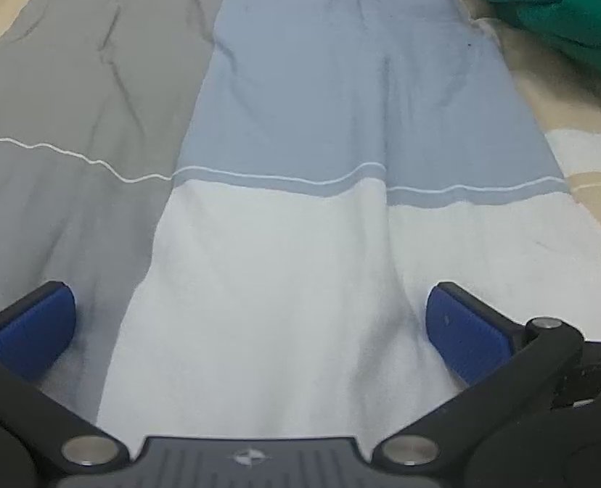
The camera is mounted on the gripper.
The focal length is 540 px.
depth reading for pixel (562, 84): 0.243 m.
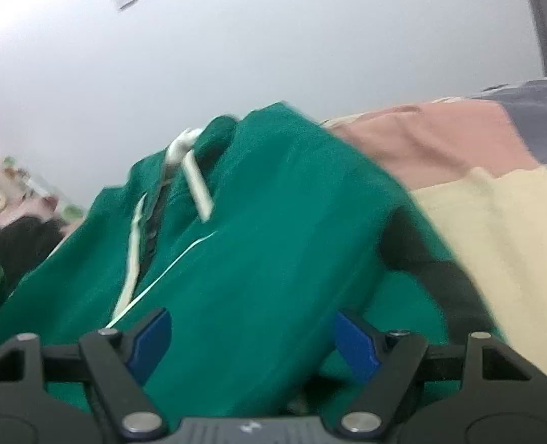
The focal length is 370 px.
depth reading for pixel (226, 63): 1.306 m.
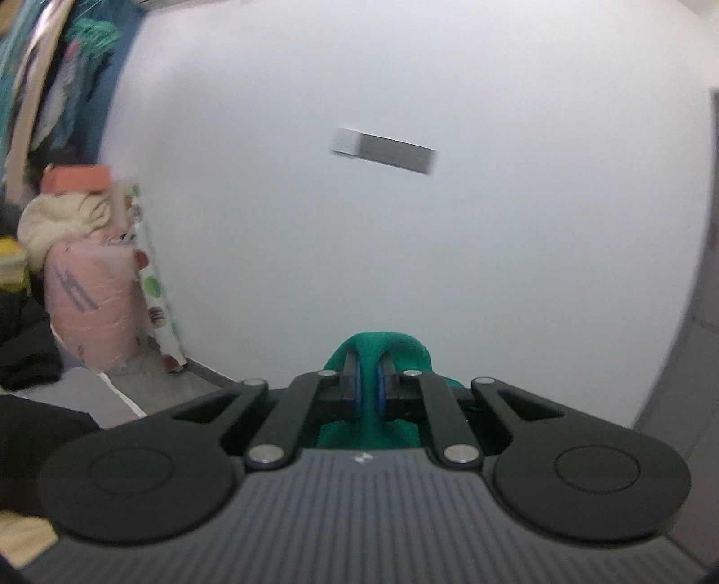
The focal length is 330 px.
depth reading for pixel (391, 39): 1.026 m.
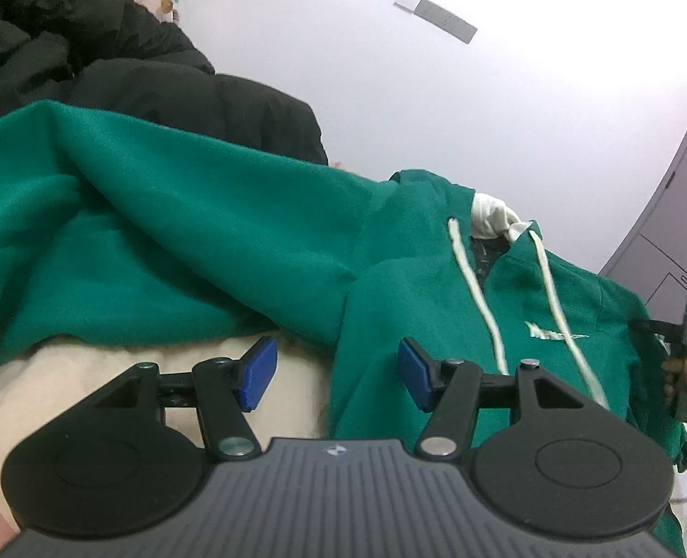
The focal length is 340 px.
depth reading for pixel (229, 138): 0.315 m.
